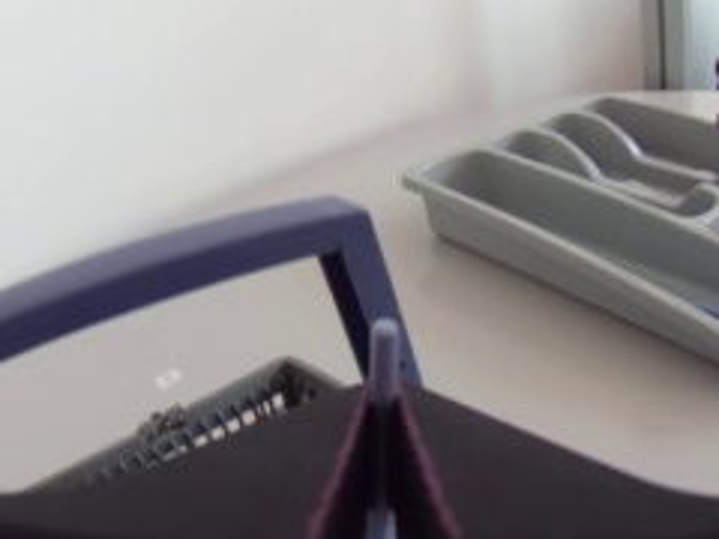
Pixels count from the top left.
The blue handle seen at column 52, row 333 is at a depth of 13 cm.
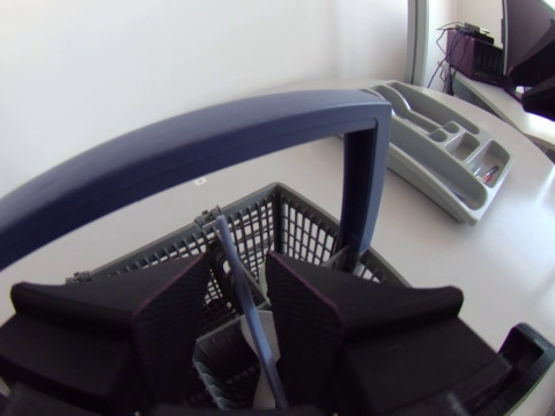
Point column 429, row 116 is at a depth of 51 cm.
